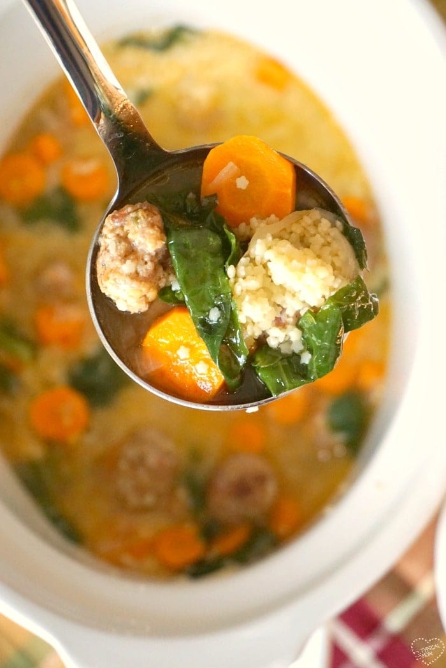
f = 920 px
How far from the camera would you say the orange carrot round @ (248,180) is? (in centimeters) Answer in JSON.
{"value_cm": 27.7}
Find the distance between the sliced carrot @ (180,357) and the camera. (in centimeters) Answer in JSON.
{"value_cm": 28.0}
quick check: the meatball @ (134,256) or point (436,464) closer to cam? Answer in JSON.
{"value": "meatball @ (134,256)"}
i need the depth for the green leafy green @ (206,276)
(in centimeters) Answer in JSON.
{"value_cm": 26.0}
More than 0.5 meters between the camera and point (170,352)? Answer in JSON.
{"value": false}
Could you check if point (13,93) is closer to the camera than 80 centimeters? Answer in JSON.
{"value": true}
